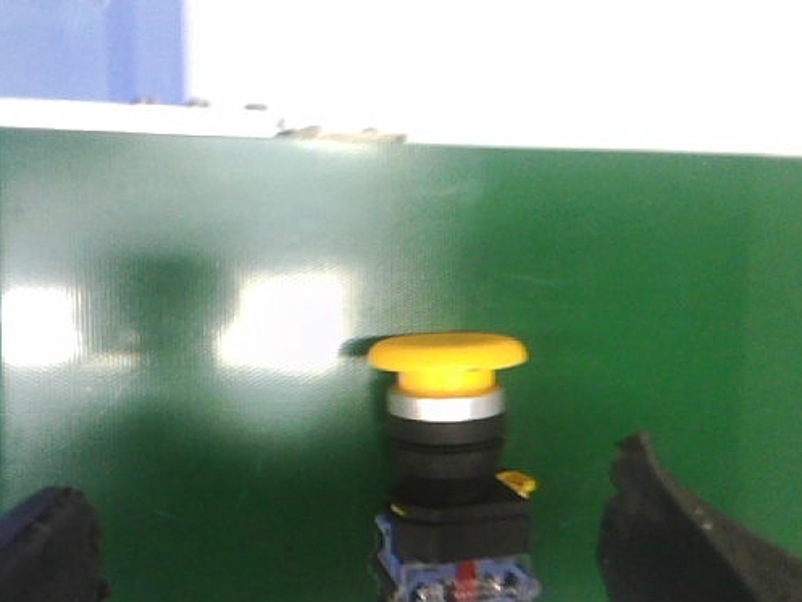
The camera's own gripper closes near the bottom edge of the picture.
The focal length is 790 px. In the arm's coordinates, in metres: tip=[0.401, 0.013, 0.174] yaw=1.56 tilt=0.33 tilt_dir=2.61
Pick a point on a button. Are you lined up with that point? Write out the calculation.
Button: pixel (454, 493)
Spot straight below the gripper: (284, 460)
Error right in the picture: about 0.038 m
Error up in the picture: about -0.004 m
Picture right, in the arm's axes = (cos(yaw), sin(yaw)) = (cos(1.56), sin(1.56)) = (0.011, 1.000)
Picture up, in the arm's axes = (-sin(yaw), cos(yaw)) = (-1.000, 0.011)
Move = error right * picture right + error up * picture up = 0.038 * (0.011, 1.000) + (-0.004) * (-1.000, 0.011) = (0.004, 0.038) m
Target = tip + move = (0.401, 0.013) + (0.004, 0.038) = (0.405, 0.051) m
Length of the move = sqrt(0.004^2 + 0.038^2) = 0.038 m
Lined up (within 0.02 m)? 0.038 >= 0.02, so no
